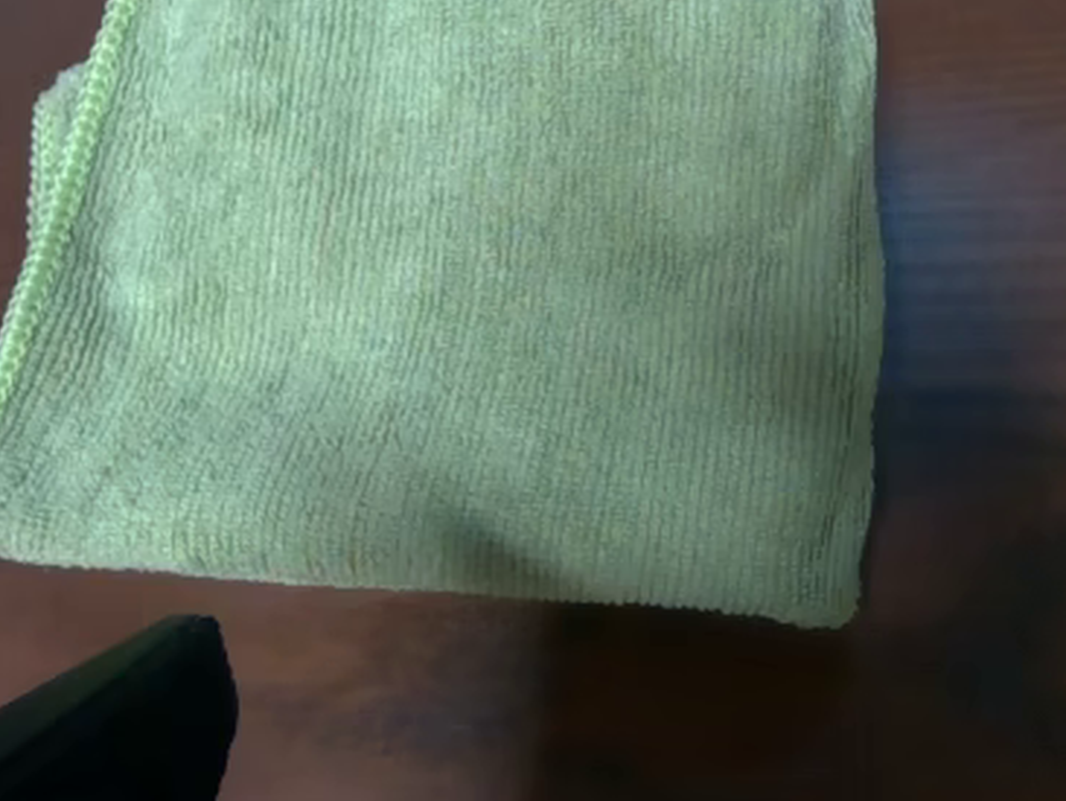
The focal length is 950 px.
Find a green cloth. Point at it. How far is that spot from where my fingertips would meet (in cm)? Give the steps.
Where the fingertips would meet: pixel (636, 655), depth ≈ 9.5 cm
Green cloth: pixel (447, 316), depth ≈ 15.7 cm
Ahead = object depth - fingertip depth = 15.7 - 9.5 = 6.2 cm
Right of the fingertips ≈ -3.2 cm
Down from the fingertips ≈ -3.4 cm
Straight-line distance = √(ahead² + right² + down²) = √(6.2² + (-3.2)² + (-3.4)²) = 7.8 cm
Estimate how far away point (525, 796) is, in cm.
16.4
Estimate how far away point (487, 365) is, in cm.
15.5
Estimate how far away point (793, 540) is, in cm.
14.6
